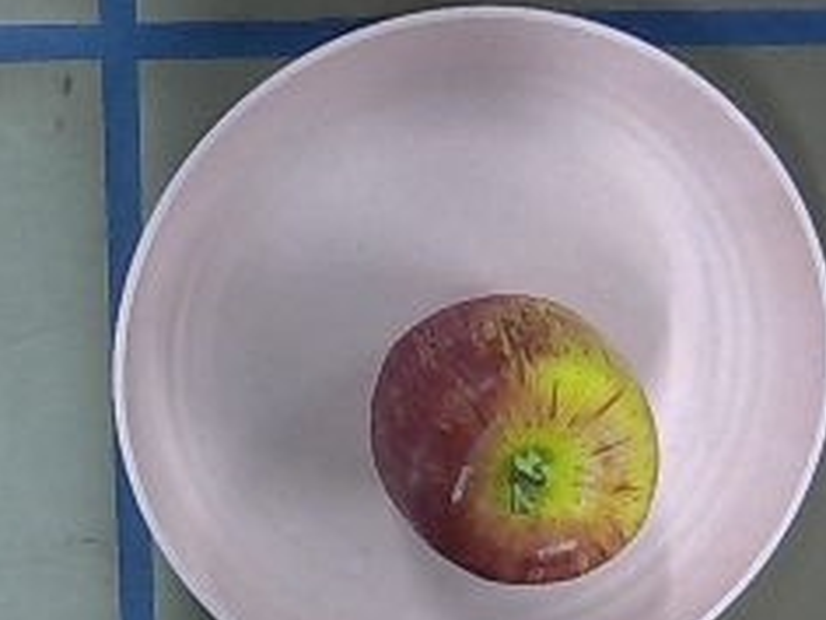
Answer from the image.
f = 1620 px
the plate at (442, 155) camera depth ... 0.46 m
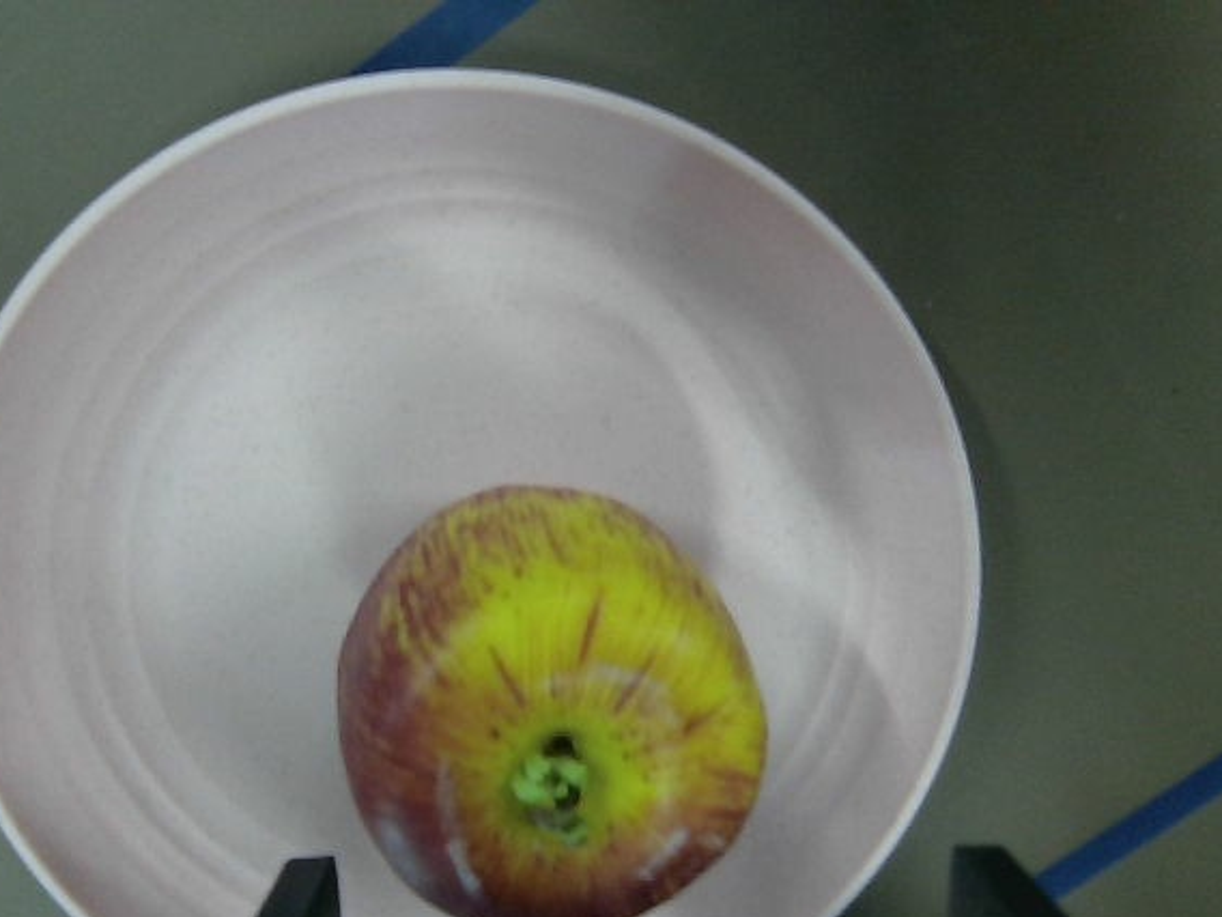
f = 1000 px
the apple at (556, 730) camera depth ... 0.15 m
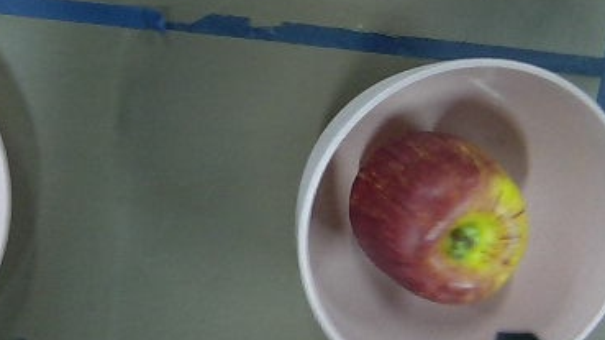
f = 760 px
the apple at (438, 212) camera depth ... 0.33 m
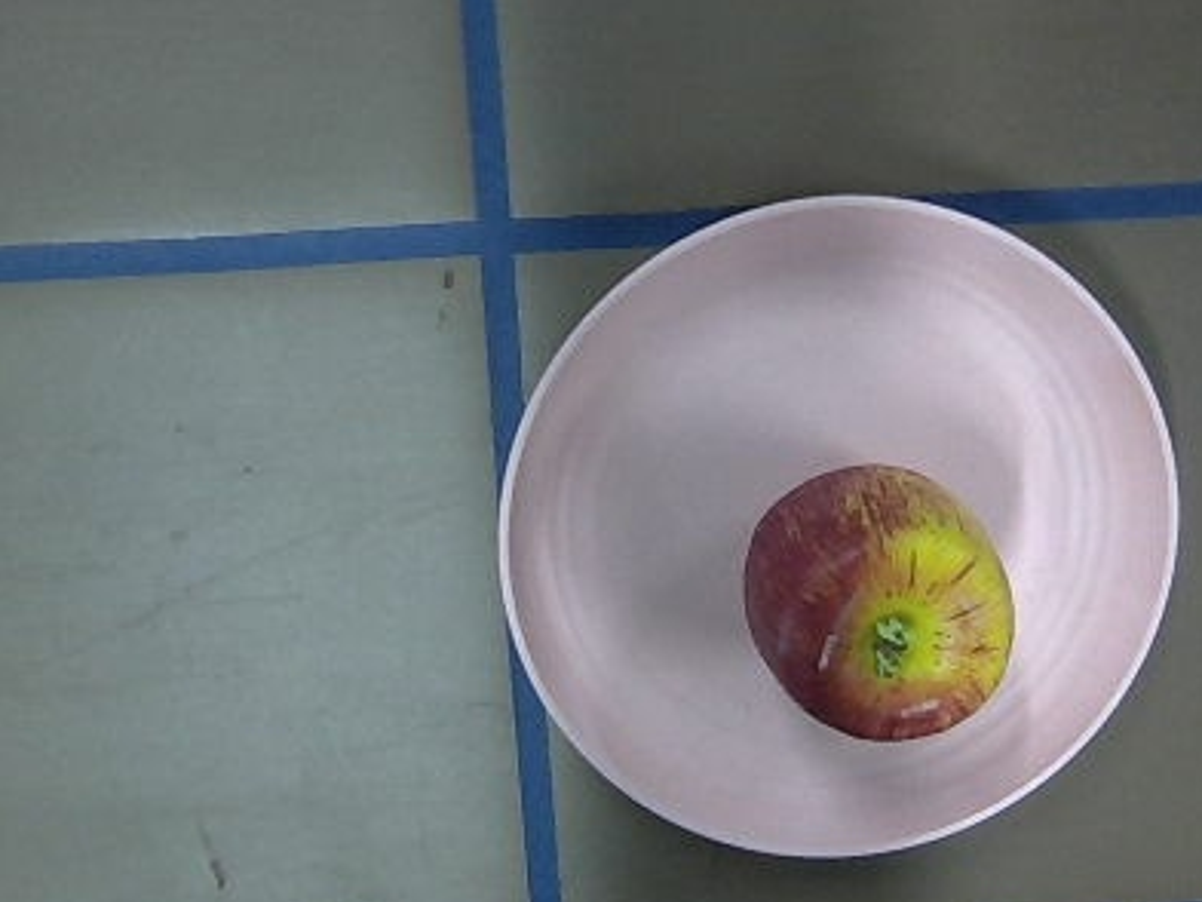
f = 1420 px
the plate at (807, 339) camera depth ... 0.40 m
